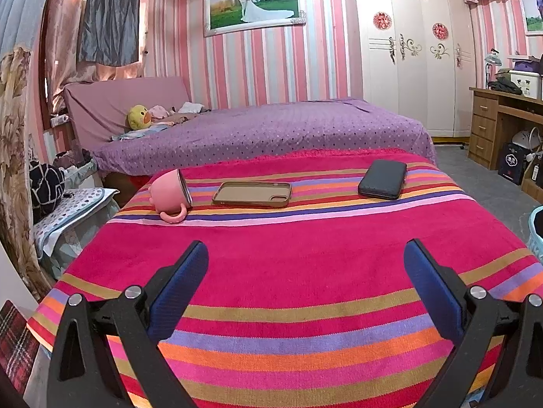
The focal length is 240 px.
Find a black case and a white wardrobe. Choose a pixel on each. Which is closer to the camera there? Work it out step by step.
Black case: pixel (382, 178), depth ~ 45.5 cm
White wardrobe: pixel (413, 44), depth ~ 218.6 cm
Comparison: 45.5 < 218.6
Closer to the camera: black case
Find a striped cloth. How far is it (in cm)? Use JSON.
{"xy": [297, 270], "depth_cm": 26.8}
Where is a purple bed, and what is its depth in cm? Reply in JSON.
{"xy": [265, 130], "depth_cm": 120.6}
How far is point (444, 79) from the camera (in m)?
2.315
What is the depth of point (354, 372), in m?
0.144
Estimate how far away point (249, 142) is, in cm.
114.5
